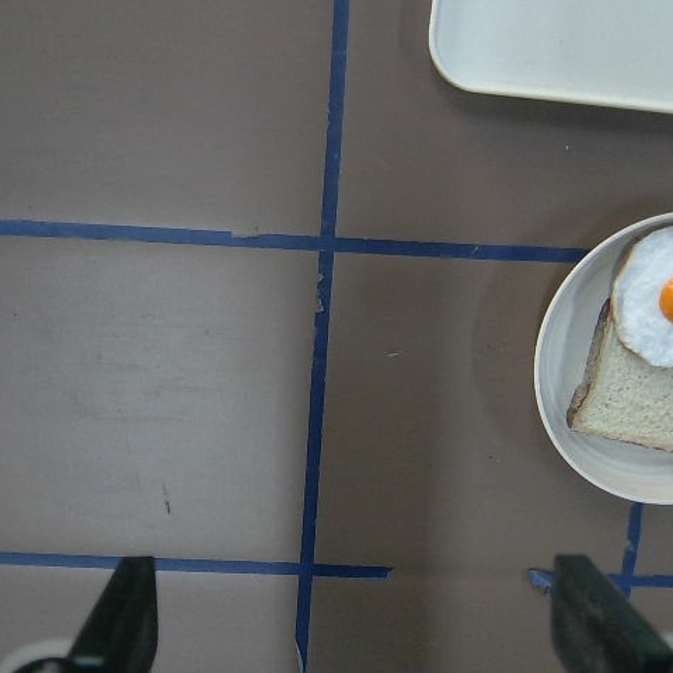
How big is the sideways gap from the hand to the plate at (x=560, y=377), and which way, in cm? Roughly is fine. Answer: right 16cm
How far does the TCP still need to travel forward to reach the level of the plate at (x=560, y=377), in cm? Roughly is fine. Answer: 29cm
